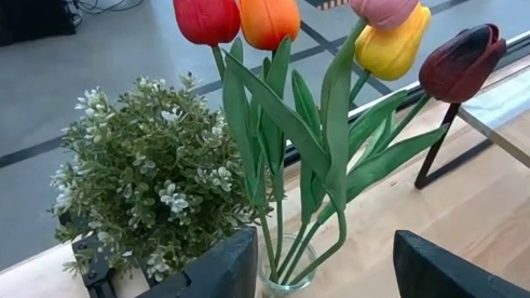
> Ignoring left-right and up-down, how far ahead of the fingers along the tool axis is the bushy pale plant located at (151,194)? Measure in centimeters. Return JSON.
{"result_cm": 15.0}
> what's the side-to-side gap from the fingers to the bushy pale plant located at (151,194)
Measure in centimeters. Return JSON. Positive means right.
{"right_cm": -12.3}
